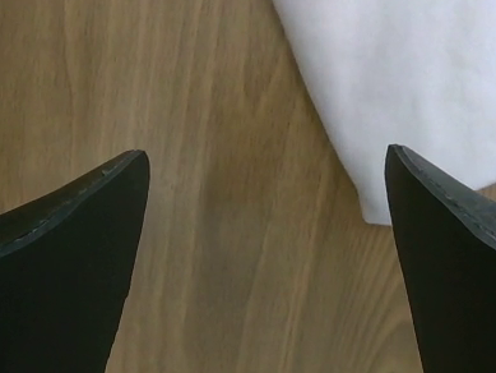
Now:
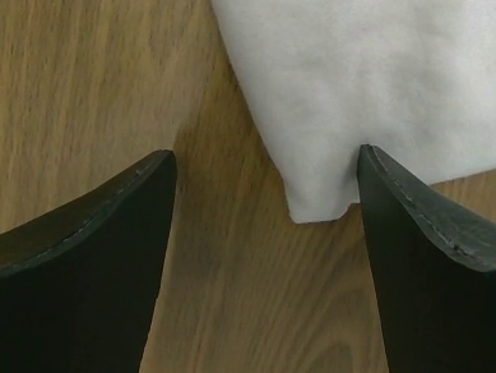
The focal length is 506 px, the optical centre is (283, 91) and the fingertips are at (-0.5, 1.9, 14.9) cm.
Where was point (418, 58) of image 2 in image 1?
[455, 87]
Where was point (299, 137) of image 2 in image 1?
[366, 153]
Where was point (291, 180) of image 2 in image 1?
[361, 188]
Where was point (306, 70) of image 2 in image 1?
[369, 101]
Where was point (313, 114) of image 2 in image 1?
[376, 134]
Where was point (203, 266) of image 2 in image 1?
[291, 264]
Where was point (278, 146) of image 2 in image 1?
[350, 161]
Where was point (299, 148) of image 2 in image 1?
[366, 162]
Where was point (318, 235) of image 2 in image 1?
[381, 233]
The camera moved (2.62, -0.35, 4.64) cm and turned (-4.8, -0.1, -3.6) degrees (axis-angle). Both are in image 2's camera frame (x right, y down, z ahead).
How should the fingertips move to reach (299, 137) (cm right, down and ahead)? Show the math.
In image 1: (366, 153)
Lens distortion: small
Without the rotation = (366, 153) rotated by (4.8, 0.1, 3.6) degrees = (364, 115)
Shift in x = 364 − 299 = 65 px
Pixels from centre = 364 − 283 = 81 px
Depth = (focal length × move right − pixels from centre × move ahead) / shift = (506 × 2.62 − 81 × 4.64) / 65 = (1325.72 − 375.84) / 65 = 949.88 / 65 = 14.6 cm
Right of the camera = (x − centre x) × depth / focal length = (299 − 283) × 14.6 / 506 = 0.5 cm
Down from the camera = (y − centre y) × depth / focal length = (137 − 91) × 14.6 / 506 = 1.3 cm
From the fingertips = (right, down, depth) − fingertips = (0.5, 1.3, 14.6) − (-0.5, 1.9, 14.9) = (1.0, -0.6, -0.3) cm
Between the fingers? yes
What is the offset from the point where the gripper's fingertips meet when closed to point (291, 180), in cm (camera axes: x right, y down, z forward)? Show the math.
In image 1: (361, 188)
Lens distortion: small
Without the rotation = (361, 188) rotated by (4.8, 0.1, 3.6) degrees = (356, 149)
Shift in x = 356 − 291 = 65 px
Pixels from centre = 356 − 283 = 73 px
Depth = (focal length × move right − pixels from centre × move ahead) / shift = (506 × 2.62 − 73 × 4.64) / 65 = (1325.72 − 338.72) / 65 = 987 / 65 = 15.2 cm
Right of the camera = (x − centre x) × depth / focal length = (291 − 283) × 15.2 / 506 = 0.2 cm
Down from the camera = (y − centre y) × depth / focal length = (180 − 91) × 15.2 / 506 = 2.7 cm
From the fingertips = (right, down, depth) − fingertips = (0.2, 2.7, 15.2) − (-0.5, 1.9, 14.9) = (0.7, 0.8, 0.3) cm
Between the fingers? yes
